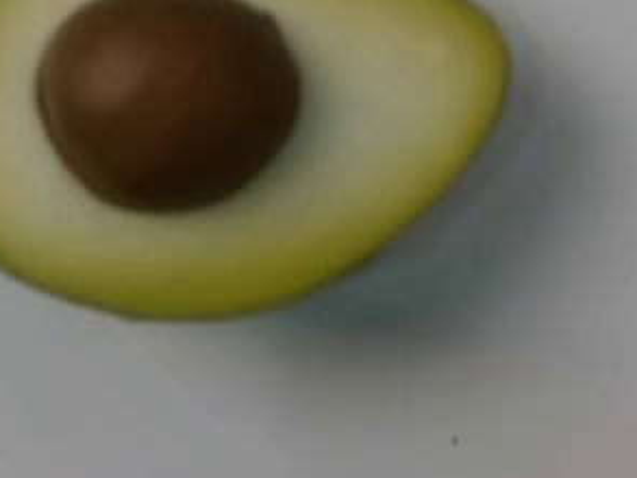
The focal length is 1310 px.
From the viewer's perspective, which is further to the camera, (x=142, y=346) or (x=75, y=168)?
(x=142, y=346)

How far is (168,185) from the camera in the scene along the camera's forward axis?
183 millimetres

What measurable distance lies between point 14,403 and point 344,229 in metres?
0.09

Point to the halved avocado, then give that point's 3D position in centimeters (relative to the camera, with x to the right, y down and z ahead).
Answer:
(205, 98), at (-1.5, -1.9, 17.9)

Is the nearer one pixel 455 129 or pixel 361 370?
pixel 455 129

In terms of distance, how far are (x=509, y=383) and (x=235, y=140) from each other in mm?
85

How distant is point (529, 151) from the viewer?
0.23 metres

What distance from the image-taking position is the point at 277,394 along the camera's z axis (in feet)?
0.80

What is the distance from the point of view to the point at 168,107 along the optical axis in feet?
0.58

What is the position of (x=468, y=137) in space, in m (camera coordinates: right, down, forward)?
(0.022, -0.015, 0.200)

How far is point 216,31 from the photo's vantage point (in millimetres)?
180

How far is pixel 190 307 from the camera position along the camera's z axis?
19.1cm

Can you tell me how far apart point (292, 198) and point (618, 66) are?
7.0cm

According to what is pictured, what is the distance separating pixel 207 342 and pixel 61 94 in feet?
0.24

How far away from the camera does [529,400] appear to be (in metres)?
0.24

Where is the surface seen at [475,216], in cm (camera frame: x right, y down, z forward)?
(2.8, -0.4, 23.6)

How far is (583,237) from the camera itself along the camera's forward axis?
0.778 feet
